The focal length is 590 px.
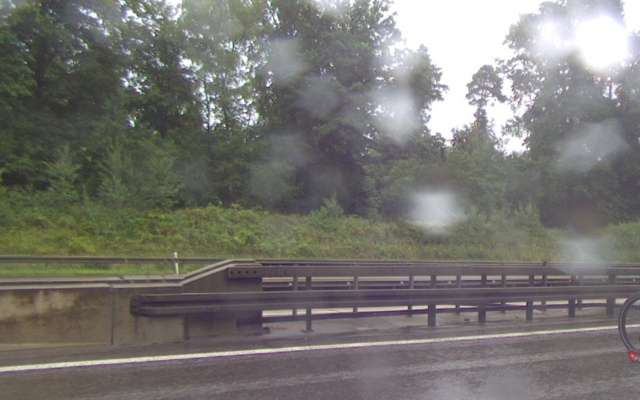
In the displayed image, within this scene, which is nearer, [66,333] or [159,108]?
[66,333]

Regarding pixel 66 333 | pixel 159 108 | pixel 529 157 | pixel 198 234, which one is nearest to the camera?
pixel 66 333

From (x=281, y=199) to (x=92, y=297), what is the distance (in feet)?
139

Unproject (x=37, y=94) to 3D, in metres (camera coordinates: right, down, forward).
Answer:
(-19.89, -7.13, 46.71)

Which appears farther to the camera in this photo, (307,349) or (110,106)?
(110,106)

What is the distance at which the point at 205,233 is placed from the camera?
3651 centimetres

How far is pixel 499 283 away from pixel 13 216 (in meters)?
29.1

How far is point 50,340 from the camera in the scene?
29.1 feet

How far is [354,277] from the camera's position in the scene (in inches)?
501

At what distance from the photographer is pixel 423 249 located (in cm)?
4136

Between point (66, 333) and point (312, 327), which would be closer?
point (66, 333)

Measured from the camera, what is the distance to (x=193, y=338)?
9717 millimetres

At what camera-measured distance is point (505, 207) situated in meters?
47.1

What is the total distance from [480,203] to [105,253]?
116 feet

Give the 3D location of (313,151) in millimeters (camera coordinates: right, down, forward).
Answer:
(-349, -3866, 50276)

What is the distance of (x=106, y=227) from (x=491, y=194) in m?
34.8

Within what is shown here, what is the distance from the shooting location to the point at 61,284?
9.07 meters

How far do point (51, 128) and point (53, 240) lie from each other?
1385 cm

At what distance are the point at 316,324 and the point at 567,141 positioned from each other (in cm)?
5326

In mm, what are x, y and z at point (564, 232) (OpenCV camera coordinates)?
(21553, 2626, 49187)

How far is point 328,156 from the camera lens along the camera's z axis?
4963 cm

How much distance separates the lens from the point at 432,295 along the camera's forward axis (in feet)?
37.2

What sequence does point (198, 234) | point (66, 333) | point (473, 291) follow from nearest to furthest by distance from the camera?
point (66, 333)
point (473, 291)
point (198, 234)
